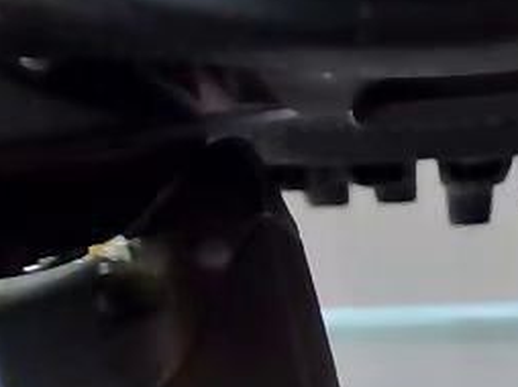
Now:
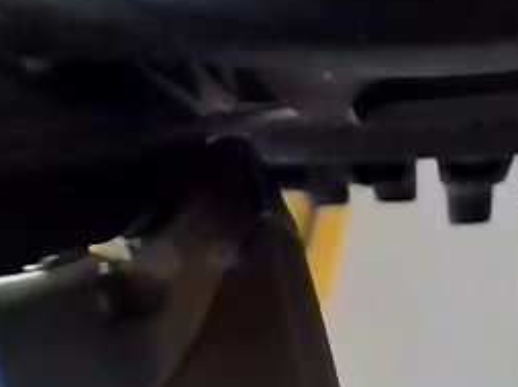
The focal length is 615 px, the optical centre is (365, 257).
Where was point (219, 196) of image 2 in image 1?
on the gripper
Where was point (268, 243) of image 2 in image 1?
on the gripper
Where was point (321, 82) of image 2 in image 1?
on the gripper
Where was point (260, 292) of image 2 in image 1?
on the gripper
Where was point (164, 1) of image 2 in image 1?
on the gripper
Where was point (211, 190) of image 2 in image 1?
on the gripper
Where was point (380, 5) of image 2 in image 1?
on the gripper
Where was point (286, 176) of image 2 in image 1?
on the gripper
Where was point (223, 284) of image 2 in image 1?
on the gripper
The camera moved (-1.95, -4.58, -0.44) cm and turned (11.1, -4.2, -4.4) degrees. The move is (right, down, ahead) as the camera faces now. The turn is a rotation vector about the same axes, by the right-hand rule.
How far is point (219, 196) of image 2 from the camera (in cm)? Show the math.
Match in image 1: it moves with the camera, so can't triangulate
Depth ≈ 6.9 cm
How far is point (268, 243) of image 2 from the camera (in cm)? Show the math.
Match in image 1: it moves with the camera, so can't triangulate
Depth ≈ 7.4 cm
